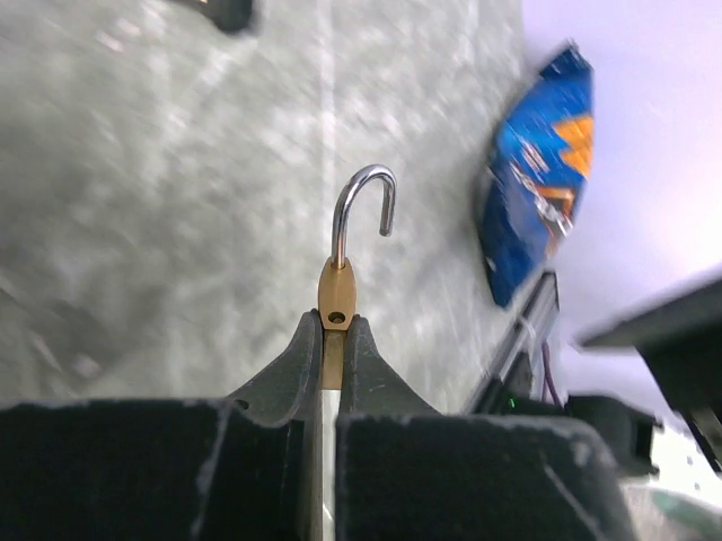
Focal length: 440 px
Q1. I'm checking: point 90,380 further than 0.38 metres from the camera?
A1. no

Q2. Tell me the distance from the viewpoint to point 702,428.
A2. approximately 23.2 centimetres

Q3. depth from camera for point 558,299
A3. approximately 73.5 centimetres

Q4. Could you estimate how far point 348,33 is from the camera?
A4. approximately 27.5 centimetres

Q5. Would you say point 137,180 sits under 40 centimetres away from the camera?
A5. yes

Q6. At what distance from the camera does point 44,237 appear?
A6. approximately 15.0 centimetres

